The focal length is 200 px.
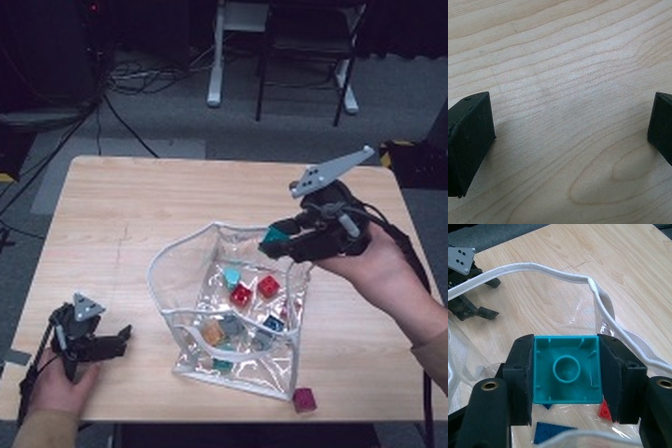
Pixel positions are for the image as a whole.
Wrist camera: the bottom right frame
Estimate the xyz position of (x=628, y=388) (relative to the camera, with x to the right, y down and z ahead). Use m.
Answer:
(0.024, 0.019, 0.074)

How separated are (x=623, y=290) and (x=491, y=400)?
42.2 centimetres

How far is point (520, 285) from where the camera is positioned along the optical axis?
0.438 m

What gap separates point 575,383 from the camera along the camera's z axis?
9.5cm

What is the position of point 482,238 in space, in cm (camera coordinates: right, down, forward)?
(-52.7, -65.9, 133.5)

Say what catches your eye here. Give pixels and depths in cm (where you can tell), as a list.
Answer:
- teal block (566,370): 9.6 cm
- red block (605,411)

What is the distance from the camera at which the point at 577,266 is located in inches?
18.21

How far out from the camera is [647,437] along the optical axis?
6.9 cm

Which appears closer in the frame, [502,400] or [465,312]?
[502,400]

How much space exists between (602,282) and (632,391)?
1.311 ft

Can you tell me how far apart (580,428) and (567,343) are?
265mm

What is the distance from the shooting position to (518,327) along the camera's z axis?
15.58 inches

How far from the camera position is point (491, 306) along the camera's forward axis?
0.415 m

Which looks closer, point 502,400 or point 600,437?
point 502,400

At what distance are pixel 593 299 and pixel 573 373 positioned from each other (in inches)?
13.67

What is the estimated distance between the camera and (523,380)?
7.1 cm

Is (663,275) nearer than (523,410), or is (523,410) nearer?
(523,410)

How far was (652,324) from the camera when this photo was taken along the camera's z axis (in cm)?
40.2
